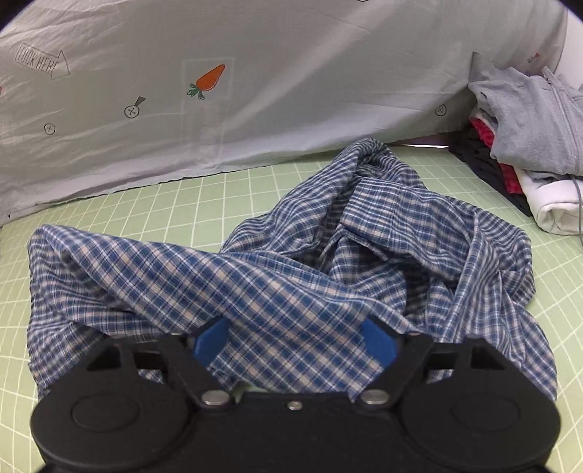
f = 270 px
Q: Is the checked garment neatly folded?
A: No, it is crumpled.
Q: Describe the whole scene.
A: A crumpled checked garment in dark blue and white lies on a pale green surface marked with a grid. Behind it hangs a pale sheet printed with small vegetable pictures, and a pile of folded fabric sits at the right. Black gripper parts fill the bottom edge of the view.
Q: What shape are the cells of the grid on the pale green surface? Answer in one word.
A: Square
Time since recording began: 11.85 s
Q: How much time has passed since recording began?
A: 11.85 s
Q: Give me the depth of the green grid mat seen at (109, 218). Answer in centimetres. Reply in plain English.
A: Its depth is about 34.3 centimetres.
